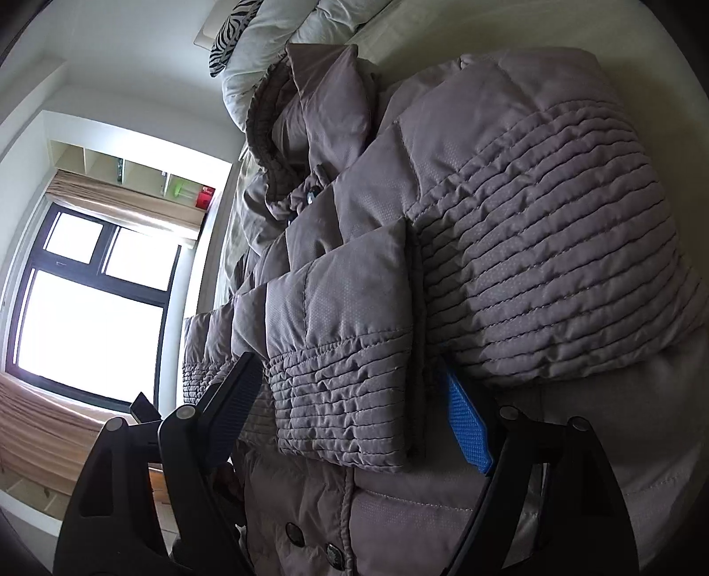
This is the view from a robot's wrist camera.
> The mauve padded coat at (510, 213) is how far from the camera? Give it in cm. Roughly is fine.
I'd estimate 10cm.
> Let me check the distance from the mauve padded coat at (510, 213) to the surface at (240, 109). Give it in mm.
About 880mm, straight-line.
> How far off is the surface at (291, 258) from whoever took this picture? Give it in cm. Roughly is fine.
Close to 23cm.
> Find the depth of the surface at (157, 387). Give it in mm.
Roughly 1623mm.
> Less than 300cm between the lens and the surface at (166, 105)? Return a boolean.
True
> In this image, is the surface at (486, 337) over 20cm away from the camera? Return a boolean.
False
